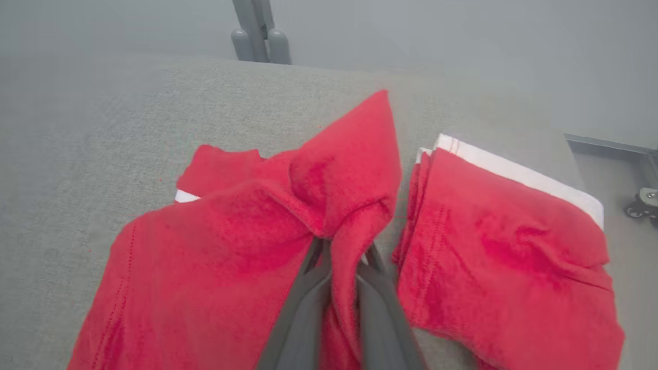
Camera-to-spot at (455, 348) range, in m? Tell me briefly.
Looks like 0.173 m.
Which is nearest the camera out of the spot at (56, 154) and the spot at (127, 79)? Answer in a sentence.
The spot at (56, 154) is in front.
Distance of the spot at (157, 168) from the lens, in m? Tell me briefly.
Roughly 0.237 m.
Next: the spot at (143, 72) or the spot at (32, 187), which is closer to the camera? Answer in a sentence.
I'd say the spot at (32, 187).
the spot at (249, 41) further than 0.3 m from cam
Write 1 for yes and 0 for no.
1
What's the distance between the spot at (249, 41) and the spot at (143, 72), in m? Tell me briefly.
Somewhere around 0.342 m.
